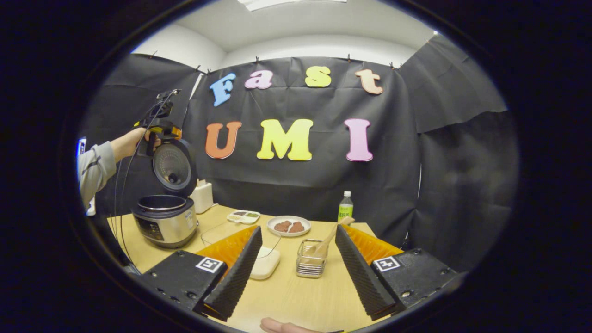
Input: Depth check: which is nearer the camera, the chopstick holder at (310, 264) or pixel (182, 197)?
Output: the chopstick holder at (310, 264)
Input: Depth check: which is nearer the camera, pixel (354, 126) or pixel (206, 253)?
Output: pixel (206, 253)
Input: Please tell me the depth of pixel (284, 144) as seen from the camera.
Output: 940 mm
